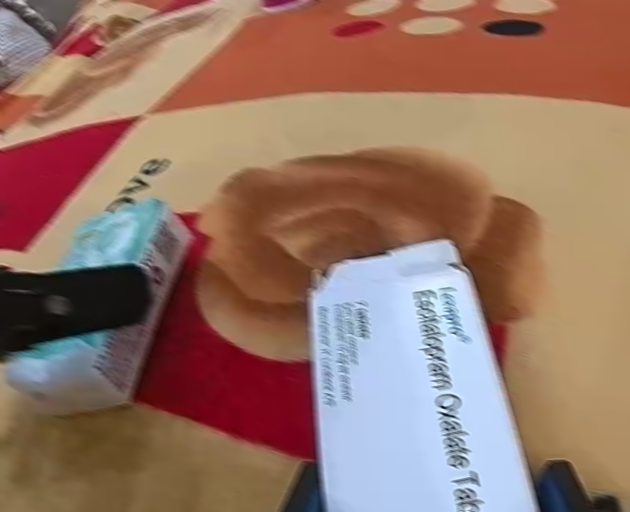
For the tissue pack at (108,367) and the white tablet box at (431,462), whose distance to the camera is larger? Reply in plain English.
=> The tissue pack, I'd say.
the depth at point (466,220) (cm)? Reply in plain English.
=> The depth is 17.4 cm.
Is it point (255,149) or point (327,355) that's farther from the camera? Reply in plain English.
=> Point (255,149) is farther.
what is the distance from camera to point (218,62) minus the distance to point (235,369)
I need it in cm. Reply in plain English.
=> Around 20.5 cm deeper.
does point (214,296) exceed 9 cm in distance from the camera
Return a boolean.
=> true
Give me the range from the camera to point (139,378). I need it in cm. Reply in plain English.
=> Somewhere near 17.0 cm.
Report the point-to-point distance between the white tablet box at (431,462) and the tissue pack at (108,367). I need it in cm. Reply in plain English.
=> Straight line: 10.4 cm.
